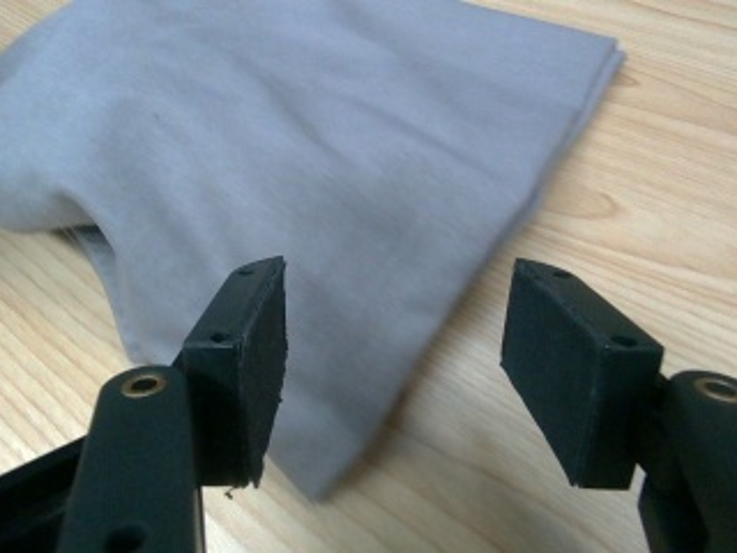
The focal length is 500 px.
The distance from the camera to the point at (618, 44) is 21.1 centimetres.
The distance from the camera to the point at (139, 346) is 15.5 centimetres.
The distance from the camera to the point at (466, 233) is 16.0 centimetres.
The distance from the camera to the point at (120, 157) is 16.7 centimetres.
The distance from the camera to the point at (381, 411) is 13.8 centimetres.
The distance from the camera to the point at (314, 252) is 15.9 centimetres.
